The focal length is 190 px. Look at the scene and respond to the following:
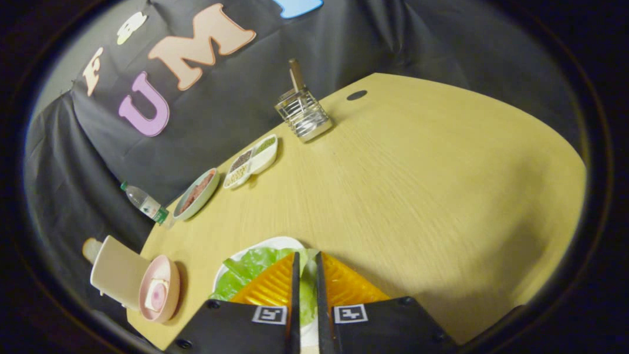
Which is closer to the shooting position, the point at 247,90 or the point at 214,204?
the point at 214,204

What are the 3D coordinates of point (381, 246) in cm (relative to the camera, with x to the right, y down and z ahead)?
(5.3, 6.3, 13.6)

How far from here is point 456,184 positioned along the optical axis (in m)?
0.14

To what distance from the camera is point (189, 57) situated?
1.522 feet

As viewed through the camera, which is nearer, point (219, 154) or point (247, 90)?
point (247, 90)

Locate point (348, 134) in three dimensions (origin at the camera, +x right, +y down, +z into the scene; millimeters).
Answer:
(56, -81, 311)

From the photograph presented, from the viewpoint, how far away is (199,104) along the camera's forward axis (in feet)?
1.98

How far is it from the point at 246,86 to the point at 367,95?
0.44m

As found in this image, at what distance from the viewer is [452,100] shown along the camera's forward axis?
0.21 meters

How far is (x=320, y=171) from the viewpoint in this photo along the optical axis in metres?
0.27

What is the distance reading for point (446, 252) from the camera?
3.97 inches

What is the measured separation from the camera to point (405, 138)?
218 millimetres

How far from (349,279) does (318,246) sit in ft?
0.24

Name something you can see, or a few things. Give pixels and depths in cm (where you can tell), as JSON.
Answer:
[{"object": "pink plate", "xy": [159, 296]}, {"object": "water bottle", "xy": [145, 202]}, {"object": "wooden table", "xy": [429, 195], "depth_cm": 14.6}, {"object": "leafy greens", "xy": [247, 273], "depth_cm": 17.0}, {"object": "pale slice", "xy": [90, 249]}, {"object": "divided white tray", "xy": [252, 161], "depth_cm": 42.7}]

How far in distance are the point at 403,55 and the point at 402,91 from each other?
39.7 cm

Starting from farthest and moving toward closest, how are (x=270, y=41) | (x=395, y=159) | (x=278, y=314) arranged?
(x=270, y=41) > (x=395, y=159) > (x=278, y=314)

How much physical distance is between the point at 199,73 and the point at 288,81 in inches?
13.79

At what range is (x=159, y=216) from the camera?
17.82 inches
